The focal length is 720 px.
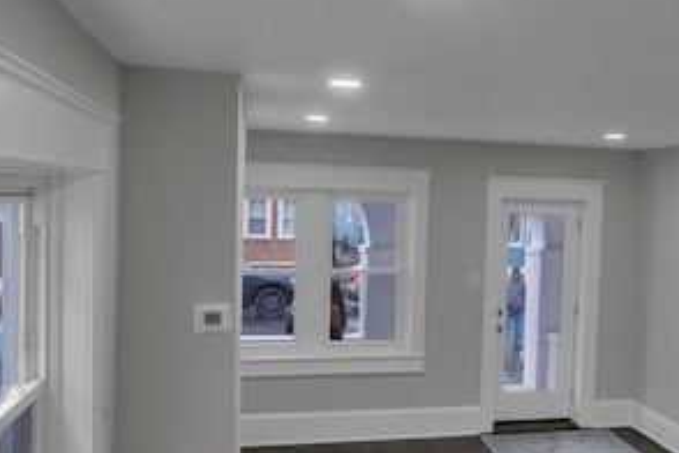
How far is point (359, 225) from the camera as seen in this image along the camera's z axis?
5.61m

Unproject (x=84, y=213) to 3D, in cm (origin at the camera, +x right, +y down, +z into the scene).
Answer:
(-75, -4, 228)

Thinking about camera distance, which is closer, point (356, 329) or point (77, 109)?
point (77, 109)

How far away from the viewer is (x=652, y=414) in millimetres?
5482

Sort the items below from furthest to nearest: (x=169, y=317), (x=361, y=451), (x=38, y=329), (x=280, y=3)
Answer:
(x=361, y=451) → (x=169, y=317) → (x=38, y=329) → (x=280, y=3)

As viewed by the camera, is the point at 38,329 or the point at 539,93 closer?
the point at 38,329

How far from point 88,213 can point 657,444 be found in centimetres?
473

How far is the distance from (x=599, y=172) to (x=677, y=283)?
3.54 feet

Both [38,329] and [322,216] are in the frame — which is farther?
[322,216]

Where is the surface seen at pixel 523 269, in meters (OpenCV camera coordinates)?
(1.56, 0.36, 5.96)

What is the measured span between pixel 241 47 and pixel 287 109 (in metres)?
1.71

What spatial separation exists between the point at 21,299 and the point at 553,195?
4348 mm

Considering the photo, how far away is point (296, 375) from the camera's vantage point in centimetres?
541

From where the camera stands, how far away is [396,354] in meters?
5.53

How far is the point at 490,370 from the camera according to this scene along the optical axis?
5.62 metres

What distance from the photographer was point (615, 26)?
1.76 meters

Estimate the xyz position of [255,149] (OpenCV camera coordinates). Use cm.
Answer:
(-57, -55, 525)

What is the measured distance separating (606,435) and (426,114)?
10.7 ft

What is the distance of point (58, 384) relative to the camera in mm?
2321

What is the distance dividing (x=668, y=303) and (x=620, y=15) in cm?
425

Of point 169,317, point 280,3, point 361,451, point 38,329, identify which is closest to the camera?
point 280,3

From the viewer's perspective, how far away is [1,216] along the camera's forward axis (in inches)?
80.5

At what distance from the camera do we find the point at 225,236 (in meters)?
2.75
